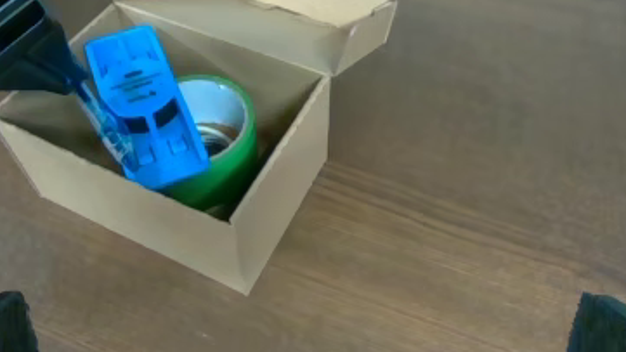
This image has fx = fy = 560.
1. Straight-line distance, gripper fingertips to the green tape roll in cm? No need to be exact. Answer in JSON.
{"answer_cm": 35}
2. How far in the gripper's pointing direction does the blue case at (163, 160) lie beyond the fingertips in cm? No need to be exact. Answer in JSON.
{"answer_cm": 25}
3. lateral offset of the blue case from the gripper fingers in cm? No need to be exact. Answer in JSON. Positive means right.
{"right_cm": -10}
